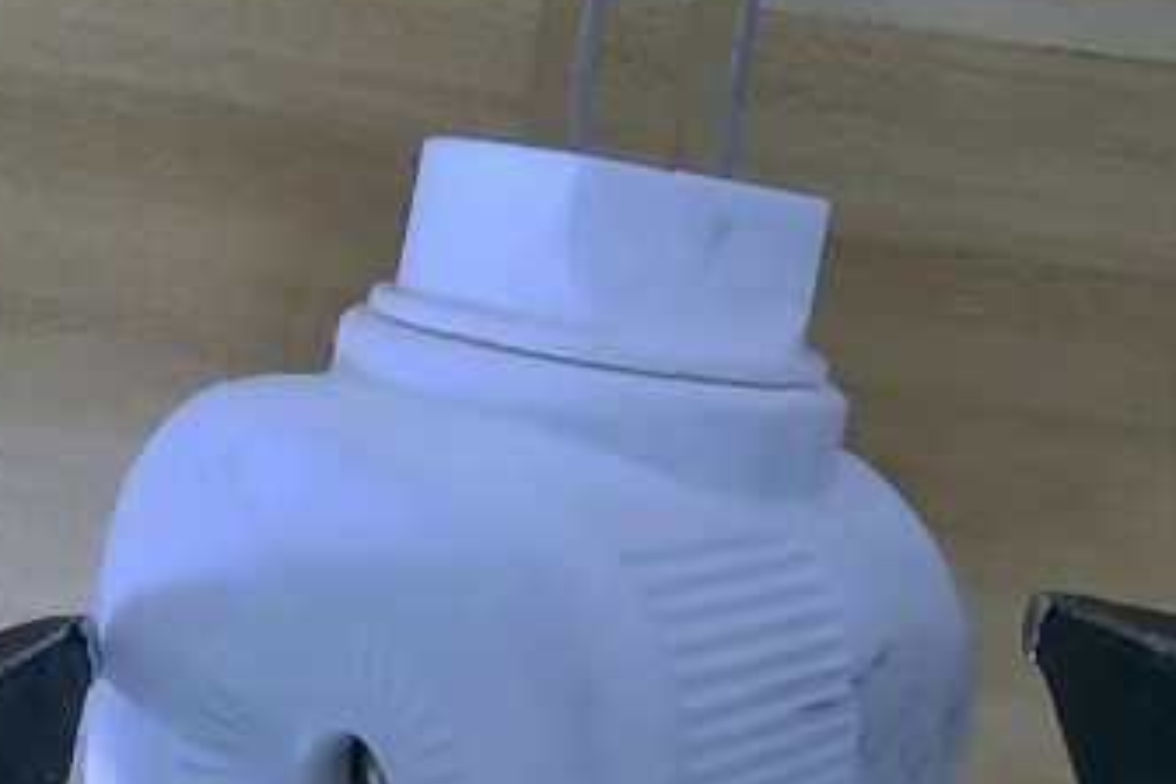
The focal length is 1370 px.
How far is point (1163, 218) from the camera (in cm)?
11.7
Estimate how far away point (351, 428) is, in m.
0.086
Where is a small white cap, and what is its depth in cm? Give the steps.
Position in the image: (540, 250)
Edge pixels: (408, 229), (812, 296)
Size in pixels = sqrt((812 - 408)**2 + (296 - 229)**2) = 410 px
Real size ~ 2.7 cm
Distance from the camera = focal length * real size / size in pixels = 1370 * 2.7 / 410 = 9.0 cm
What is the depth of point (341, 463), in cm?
8.5
